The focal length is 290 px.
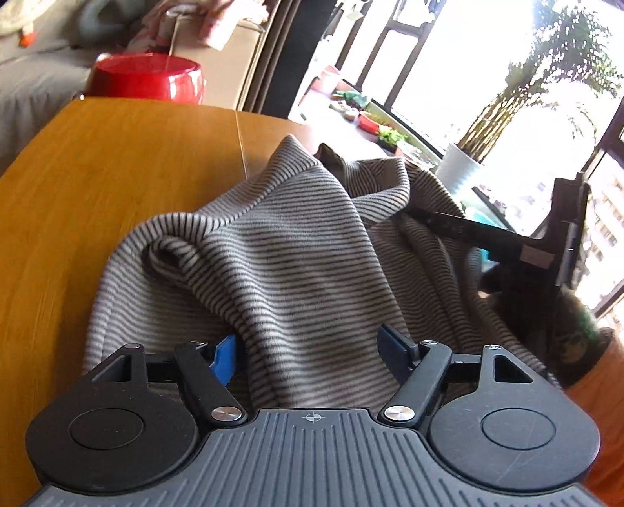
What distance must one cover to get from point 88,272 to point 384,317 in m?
0.188

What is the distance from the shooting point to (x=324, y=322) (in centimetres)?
14.9

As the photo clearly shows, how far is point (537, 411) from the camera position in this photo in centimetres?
4.8

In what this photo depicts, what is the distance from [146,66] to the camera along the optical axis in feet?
1.302

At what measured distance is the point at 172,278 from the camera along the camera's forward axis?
0.483ft

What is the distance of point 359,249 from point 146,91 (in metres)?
0.448

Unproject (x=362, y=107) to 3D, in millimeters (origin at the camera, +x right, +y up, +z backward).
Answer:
(541, 1583, -2873)

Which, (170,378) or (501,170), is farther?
(501,170)

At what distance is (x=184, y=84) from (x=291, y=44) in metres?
0.902

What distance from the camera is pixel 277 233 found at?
0.168m

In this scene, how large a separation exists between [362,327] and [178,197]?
0.600 ft

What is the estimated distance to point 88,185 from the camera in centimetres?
19.8

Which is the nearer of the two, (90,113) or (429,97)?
(90,113)

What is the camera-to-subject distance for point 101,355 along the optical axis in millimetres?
116

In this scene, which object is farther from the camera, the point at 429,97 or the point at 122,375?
the point at 429,97

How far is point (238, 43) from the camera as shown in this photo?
0.619m

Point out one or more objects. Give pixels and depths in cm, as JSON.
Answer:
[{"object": "grey striped garment", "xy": [288, 258], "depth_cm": 16.2}, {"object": "wooden table", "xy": [76, 187], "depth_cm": 19.0}, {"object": "red pot-shaped stool", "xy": [147, 79], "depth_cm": 36.5}]

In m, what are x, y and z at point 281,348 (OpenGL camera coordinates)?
(-0.014, -0.043, -0.128)
